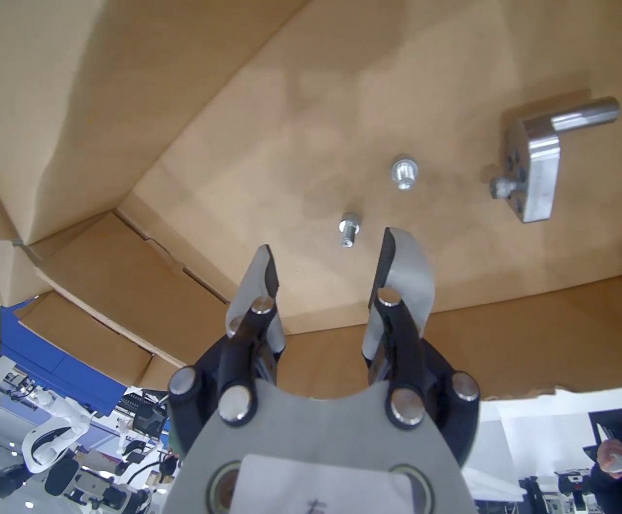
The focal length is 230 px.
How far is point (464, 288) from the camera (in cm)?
16.1
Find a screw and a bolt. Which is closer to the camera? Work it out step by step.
Screw: at (351, 222), depth ≈ 14.0 cm
Bolt: at (405, 170), depth ≈ 11.3 cm
Depths: 11.3 < 14.0
Closer: bolt
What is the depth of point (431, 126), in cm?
10.4
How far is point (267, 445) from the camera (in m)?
0.05
